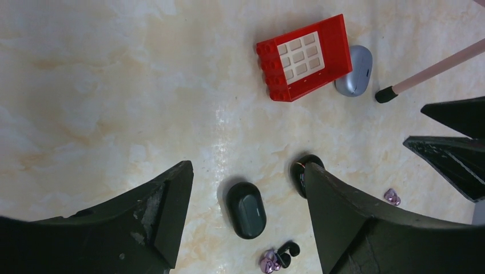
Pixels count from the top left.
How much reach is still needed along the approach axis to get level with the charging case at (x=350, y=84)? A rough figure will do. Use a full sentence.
In the gripper's forward direction, the gap from the tips to the charging case at (x=350, y=84) measures 0.16 m.
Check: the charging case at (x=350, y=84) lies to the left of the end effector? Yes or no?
no
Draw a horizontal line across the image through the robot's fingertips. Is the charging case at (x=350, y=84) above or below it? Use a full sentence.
The charging case at (x=350, y=84) appears above the robot's fingertips in the image.
